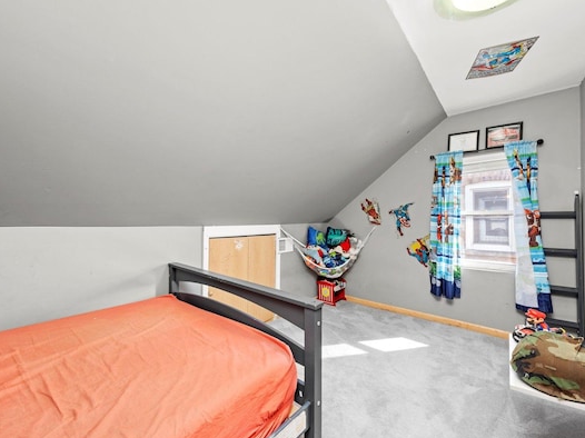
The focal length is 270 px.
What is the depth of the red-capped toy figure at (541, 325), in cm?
162.2
